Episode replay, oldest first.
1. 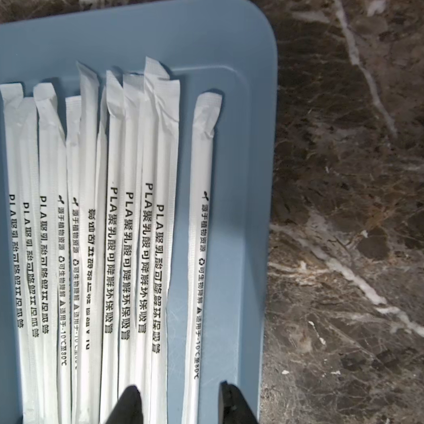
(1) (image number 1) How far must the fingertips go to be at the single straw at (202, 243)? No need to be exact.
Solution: 87 mm.
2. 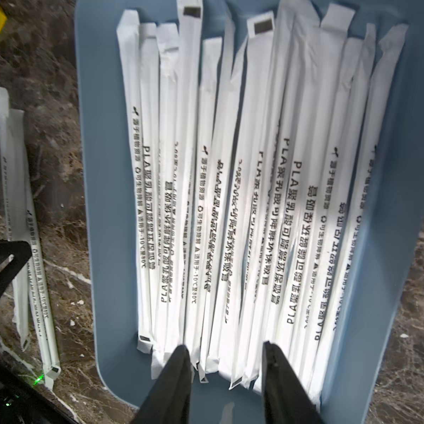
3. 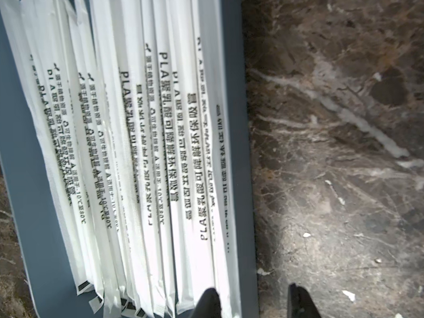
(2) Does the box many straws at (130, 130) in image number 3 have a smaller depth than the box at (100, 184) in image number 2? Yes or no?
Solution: No.
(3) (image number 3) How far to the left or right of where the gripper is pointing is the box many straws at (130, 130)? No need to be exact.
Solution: 86 mm left.
